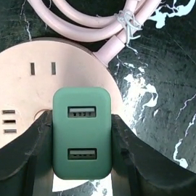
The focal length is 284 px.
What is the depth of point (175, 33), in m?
0.20
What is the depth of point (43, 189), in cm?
11.1
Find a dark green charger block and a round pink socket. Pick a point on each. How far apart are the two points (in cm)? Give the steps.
Dark green charger block: pixel (81, 133), depth ≈ 12.6 cm
Round pink socket: pixel (10, 94), depth ≈ 17.1 cm
Offset in the image plane ≈ 4.7 cm
Depth offset = 17.1 - 12.6 = 4.5 cm
Straight-line distance = sqrt(offset in the image plane^2 + depth offset^2) = sqrt(4.7^2 + 4.5^2) = 6.5 cm
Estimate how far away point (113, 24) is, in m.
0.18
